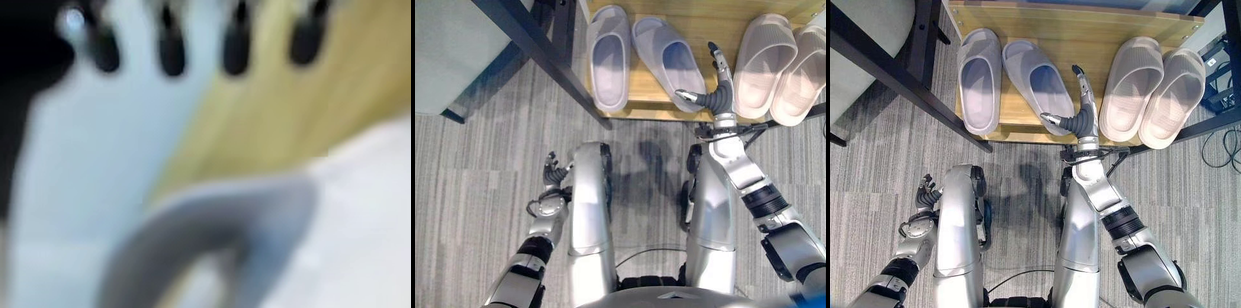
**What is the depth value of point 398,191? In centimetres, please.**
I'd say 15.3 cm.

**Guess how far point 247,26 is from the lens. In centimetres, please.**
Looks like 13.3 cm.

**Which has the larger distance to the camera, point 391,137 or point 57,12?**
Point 391,137, by depth.

